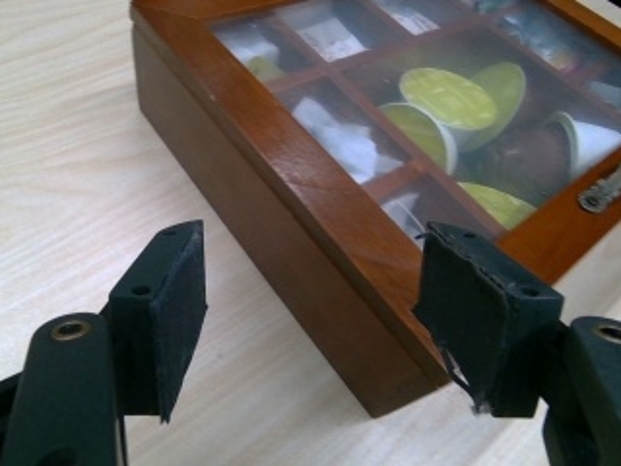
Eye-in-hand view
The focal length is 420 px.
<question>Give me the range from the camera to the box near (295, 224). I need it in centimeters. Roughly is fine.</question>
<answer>15 cm, roughly.</answer>
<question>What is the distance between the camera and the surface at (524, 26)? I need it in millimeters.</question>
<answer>About 268 mm from the camera.</answer>
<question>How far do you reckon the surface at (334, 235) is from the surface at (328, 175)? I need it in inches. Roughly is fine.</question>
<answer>Straight line: 1 in.</answer>
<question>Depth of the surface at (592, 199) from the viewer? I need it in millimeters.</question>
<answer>Somewhere near 172 mm.</answer>
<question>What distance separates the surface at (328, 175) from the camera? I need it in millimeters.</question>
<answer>That's 149 mm.</answer>
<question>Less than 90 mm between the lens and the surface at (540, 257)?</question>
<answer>No.</answer>
